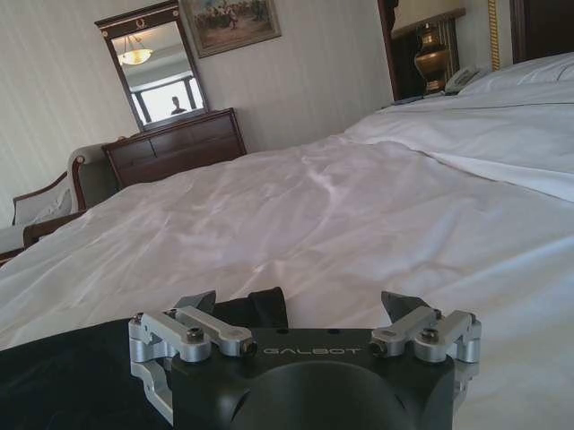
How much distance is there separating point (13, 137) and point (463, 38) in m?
3.803

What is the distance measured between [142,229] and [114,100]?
2.958 m

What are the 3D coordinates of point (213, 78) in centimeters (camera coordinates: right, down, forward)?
(-65.5, -131.8, 329.9)

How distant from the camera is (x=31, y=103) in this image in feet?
10.432

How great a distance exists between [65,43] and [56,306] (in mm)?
3420

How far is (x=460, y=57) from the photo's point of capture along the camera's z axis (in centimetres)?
230.5

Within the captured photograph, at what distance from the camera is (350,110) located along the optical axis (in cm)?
348.1

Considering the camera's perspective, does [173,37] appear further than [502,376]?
Yes

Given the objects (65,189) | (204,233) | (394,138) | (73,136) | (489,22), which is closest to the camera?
(204,233)

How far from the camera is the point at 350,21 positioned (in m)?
3.246

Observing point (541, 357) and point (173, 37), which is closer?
point (541, 357)

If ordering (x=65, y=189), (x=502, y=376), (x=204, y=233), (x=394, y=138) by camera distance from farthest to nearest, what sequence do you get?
(x=65, y=189)
(x=394, y=138)
(x=204, y=233)
(x=502, y=376)

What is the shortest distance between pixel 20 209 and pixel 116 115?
1270mm

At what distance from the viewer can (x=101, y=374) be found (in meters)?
0.316

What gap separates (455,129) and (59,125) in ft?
11.736

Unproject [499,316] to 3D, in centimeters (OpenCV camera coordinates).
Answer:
(17.8, 8.1, 28.6)

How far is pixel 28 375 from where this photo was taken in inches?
13.05

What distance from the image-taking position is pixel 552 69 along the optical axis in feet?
3.962

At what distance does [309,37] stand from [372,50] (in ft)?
2.015

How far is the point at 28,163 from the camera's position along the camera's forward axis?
130.21 inches

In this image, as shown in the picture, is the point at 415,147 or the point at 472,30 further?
the point at 472,30

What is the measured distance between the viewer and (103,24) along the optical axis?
3.028 metres

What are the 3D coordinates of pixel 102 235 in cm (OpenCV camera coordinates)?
(-45.3, 4.3, 88.1)
